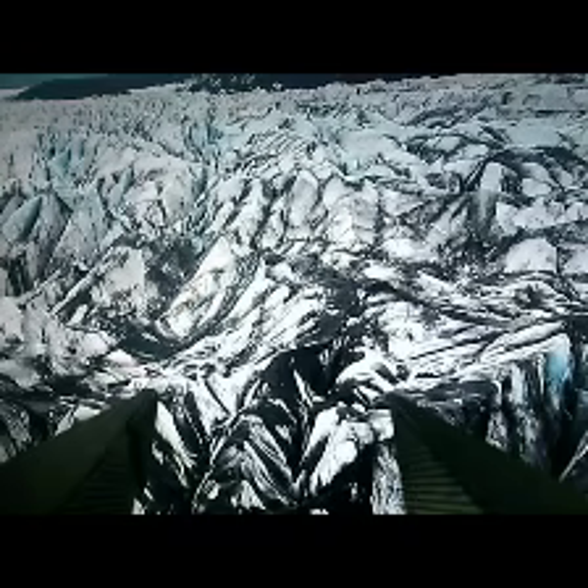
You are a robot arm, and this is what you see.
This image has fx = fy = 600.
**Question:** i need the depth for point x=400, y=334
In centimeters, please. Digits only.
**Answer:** 55.5

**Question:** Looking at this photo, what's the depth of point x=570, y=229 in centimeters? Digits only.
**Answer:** 55.1

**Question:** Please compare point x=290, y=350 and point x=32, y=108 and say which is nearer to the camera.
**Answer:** point x=290, y=350

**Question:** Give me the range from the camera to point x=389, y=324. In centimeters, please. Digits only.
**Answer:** 55.9

